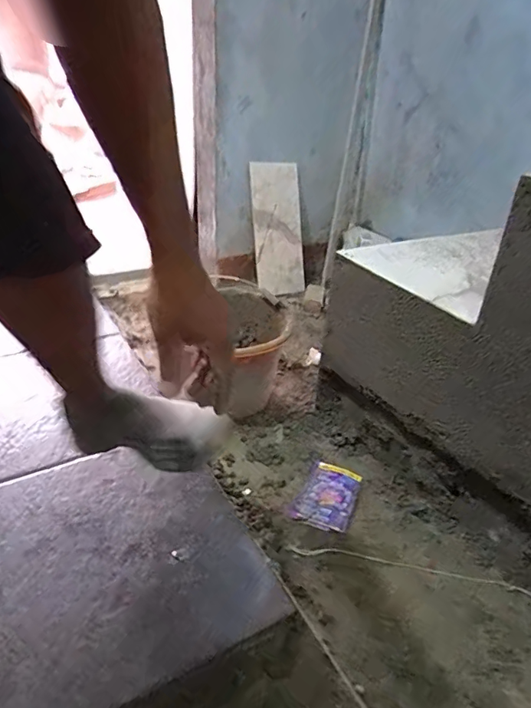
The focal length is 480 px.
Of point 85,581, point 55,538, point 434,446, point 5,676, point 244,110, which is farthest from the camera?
point 244,110

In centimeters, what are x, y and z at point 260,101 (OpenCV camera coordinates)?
(-1.5, -77.7, 149.6)

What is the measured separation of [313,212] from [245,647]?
1447 millimetres

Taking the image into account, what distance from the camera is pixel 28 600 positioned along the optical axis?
0.60 metres

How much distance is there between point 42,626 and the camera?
22.41 inches

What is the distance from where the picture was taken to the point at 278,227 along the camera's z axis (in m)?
1.51

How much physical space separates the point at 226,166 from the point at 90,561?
1.20 metres

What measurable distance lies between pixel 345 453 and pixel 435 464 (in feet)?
0.64

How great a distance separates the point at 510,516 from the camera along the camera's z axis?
667mm

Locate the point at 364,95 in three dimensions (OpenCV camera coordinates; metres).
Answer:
(0.325, -0.844, 1.574)

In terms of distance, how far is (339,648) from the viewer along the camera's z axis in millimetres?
607

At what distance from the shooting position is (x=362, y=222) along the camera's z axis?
1733 millimetres

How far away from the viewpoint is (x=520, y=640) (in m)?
0.62

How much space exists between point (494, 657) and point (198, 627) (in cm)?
38.5

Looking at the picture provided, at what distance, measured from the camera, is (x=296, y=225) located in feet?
5.16

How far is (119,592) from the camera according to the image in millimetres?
608

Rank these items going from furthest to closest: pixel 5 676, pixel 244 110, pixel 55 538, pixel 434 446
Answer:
pixel 244 110, pixel 434 446, pixel 55 538, pixel 5 676

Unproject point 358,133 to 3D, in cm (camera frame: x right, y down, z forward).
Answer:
(31.4, -73.5, 160.8)

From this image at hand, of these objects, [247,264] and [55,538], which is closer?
[55,538]

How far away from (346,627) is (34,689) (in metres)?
0.38

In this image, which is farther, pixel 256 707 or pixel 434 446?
pixel 434 446

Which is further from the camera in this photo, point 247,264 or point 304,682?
point 247,264

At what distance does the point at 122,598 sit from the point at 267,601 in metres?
0.18
